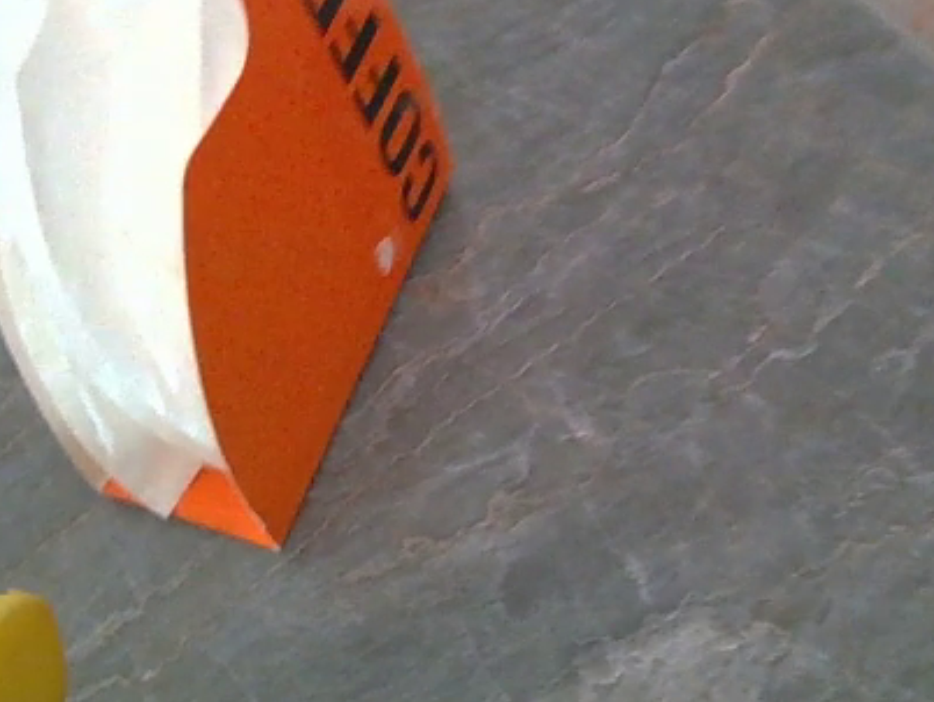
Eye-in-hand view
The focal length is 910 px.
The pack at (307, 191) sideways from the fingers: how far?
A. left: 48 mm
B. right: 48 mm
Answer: A.
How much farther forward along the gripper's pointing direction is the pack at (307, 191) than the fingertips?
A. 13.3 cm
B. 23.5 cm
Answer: A.
